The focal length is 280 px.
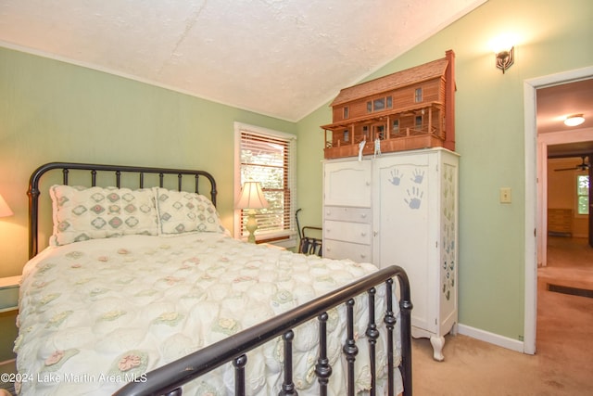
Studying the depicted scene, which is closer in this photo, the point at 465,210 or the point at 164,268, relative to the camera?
the point at 164,268

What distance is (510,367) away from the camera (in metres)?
1.93

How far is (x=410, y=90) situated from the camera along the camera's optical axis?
95.1 inches

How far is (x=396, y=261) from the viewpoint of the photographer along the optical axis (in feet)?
7.47

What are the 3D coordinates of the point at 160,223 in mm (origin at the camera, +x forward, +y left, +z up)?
(2268, 1093, -209)

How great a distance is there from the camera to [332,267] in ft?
4.82

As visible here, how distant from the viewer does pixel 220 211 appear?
3.09 m

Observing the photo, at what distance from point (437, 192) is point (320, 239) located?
5.56ft

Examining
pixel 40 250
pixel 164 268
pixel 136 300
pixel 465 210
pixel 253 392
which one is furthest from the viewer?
pixel 465 210

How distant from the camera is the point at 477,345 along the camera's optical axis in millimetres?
2227

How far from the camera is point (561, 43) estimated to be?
199cm

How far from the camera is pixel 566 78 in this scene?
1.96 meters

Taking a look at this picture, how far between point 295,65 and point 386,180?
1.43 m

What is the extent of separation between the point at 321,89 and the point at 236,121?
104 cm

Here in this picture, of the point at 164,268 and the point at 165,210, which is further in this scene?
the point at 165,210

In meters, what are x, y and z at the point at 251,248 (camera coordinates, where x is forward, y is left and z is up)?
(2.02, 0.32, -0.36)

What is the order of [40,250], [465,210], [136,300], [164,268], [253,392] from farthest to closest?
[465,210], [40,250], [164,268], [136,300], [253,392]

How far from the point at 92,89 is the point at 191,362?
2.58 m

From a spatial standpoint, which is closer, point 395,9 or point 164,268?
point 164,268

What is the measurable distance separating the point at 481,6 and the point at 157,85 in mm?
2891

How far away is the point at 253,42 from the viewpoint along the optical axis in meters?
2.33

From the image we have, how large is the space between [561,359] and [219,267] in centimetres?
247

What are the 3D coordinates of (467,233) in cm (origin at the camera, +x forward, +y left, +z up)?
(241, -147, -30)
